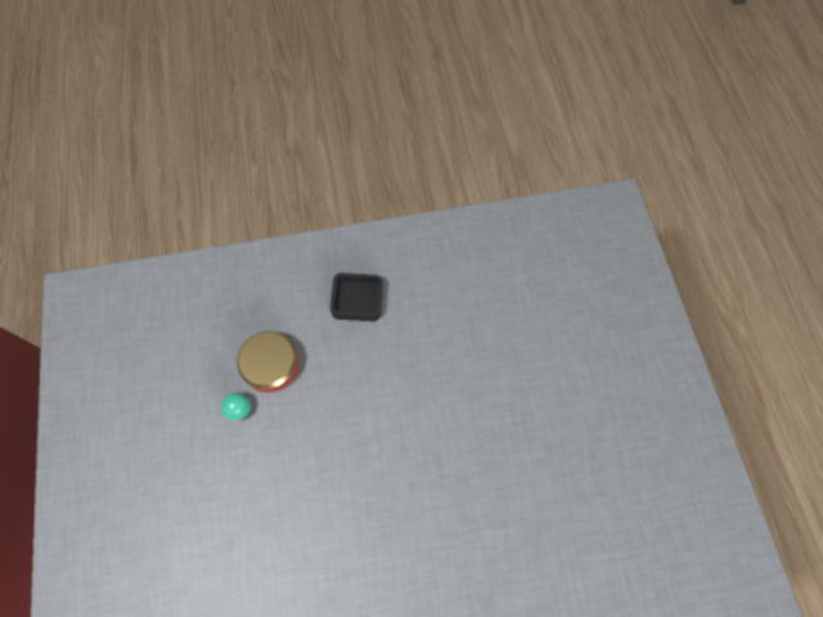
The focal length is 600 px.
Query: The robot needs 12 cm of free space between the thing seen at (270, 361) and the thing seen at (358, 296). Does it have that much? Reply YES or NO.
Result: NO
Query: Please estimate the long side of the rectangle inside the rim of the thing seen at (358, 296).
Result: approx. 6 cm
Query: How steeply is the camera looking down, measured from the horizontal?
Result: approx. 69°
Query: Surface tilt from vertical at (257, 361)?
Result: approx. 90°
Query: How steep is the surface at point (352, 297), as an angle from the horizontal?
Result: approx. 0°
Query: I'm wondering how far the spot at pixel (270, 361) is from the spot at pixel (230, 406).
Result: approx. 8 cm
